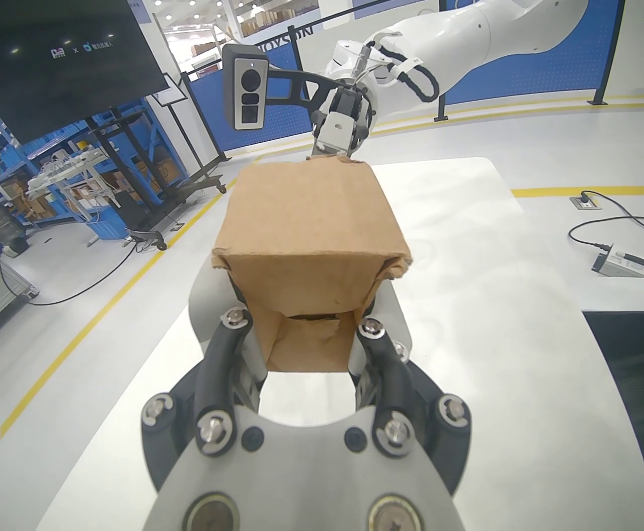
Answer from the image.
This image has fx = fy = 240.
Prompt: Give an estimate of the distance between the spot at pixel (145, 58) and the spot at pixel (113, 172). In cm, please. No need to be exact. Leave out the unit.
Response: 116

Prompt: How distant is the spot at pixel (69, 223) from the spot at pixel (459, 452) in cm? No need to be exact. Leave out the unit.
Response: 521

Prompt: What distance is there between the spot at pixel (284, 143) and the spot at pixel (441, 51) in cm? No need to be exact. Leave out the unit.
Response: 333

